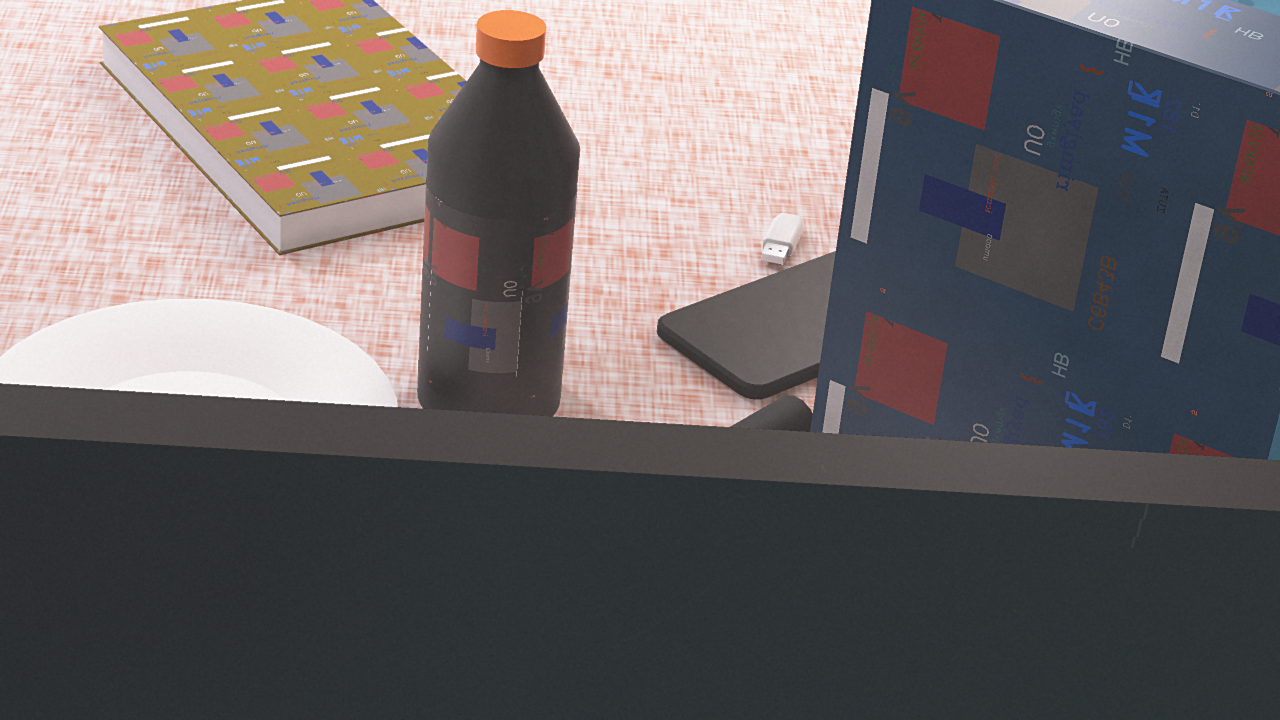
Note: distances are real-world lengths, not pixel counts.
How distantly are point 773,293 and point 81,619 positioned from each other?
756 millimetres

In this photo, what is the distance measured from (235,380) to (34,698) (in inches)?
24.47

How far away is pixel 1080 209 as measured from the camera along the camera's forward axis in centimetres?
94.9

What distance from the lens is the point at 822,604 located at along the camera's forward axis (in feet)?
1.952

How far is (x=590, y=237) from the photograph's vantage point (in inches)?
53.87

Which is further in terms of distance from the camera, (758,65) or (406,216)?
(758,65)

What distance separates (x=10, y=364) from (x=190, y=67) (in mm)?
297

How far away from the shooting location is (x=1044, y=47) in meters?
0.930

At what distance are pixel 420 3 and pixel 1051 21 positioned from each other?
72.5cm

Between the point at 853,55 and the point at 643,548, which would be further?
the point at 853,55

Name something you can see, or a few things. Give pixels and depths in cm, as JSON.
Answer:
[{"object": "book", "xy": [293, 110], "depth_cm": 140.9}, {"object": "plug", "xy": [782, 238], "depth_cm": 136.5}]

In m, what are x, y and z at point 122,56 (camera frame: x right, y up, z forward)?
(-0.286, 0.168, 1.457)

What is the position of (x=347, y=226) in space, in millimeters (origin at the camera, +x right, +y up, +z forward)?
(-149, 68, 1344)

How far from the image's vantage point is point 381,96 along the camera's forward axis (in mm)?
1431

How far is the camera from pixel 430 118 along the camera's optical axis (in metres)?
1.414

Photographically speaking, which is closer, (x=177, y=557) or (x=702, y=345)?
(x=177, y=557)

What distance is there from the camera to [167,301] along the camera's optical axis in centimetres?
124.8

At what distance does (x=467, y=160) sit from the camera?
1139mm
